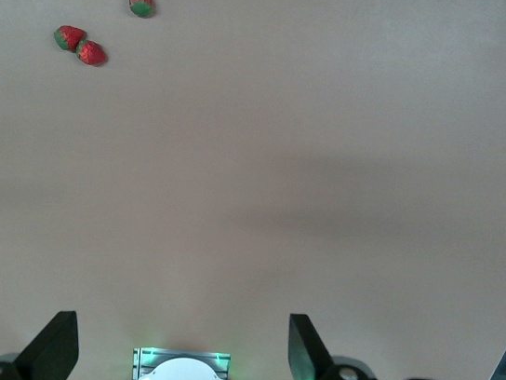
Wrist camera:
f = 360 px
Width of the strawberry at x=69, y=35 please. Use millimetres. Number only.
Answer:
34
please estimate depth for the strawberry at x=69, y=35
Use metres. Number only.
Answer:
0.495
